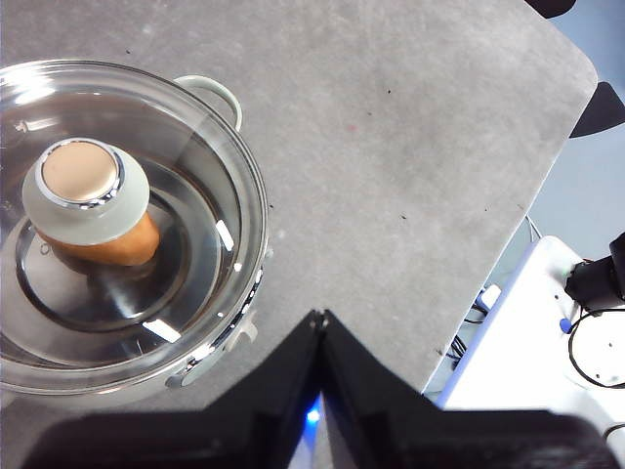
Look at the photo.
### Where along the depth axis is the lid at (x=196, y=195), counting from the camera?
Approximately 41 centimetres.

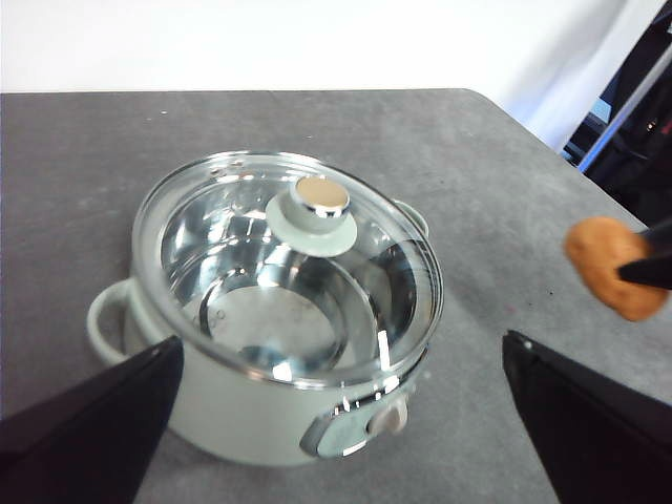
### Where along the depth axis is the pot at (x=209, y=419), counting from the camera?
Approximately 33 centimetres.

